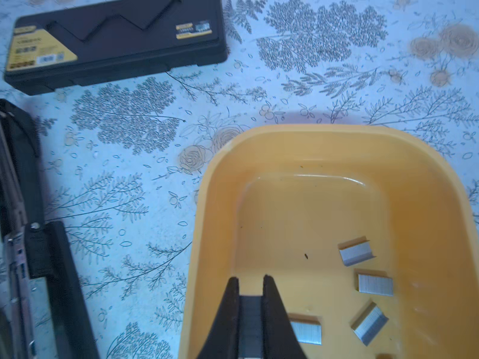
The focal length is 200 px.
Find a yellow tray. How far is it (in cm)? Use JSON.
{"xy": [310, 131], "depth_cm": 13.7}
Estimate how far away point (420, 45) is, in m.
0.227
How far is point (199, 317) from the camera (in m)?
0.119
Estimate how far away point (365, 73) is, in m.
0.222
